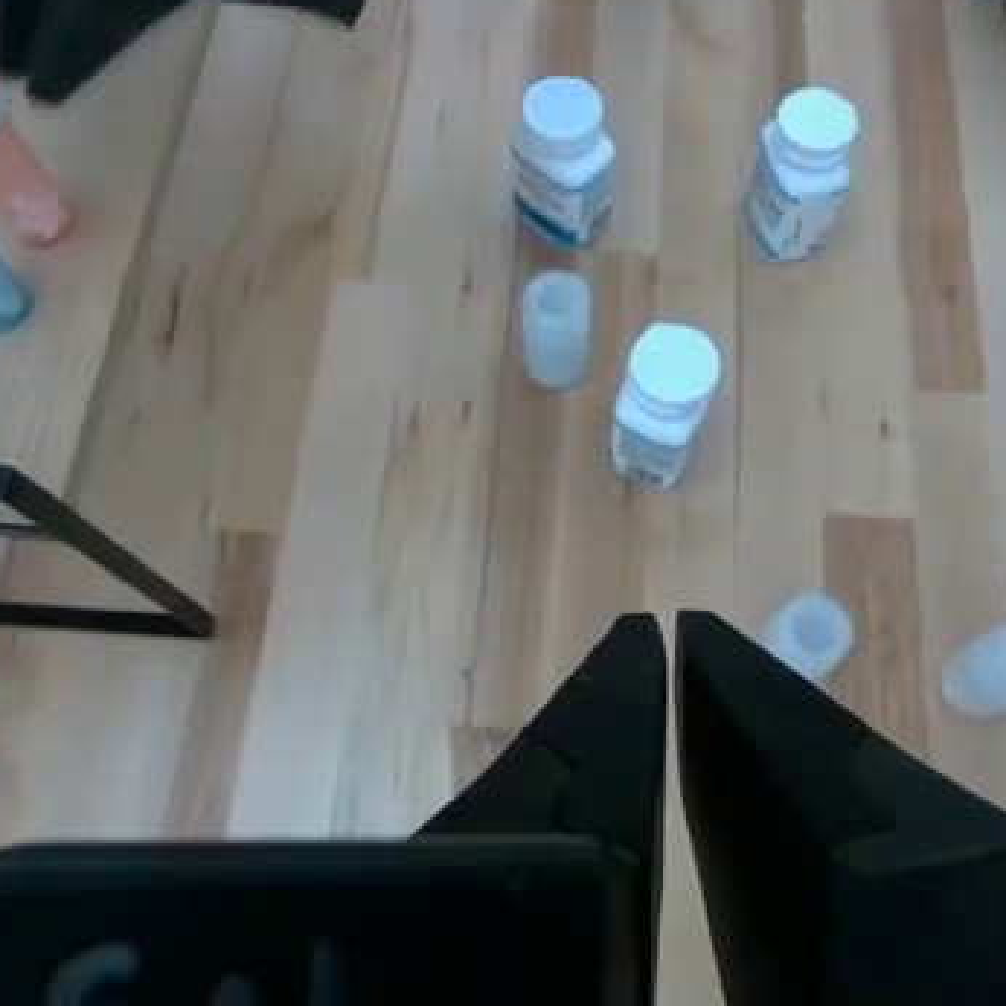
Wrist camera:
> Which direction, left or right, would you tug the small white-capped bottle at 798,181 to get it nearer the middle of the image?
Left
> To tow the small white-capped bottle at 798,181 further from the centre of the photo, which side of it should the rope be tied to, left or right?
Right
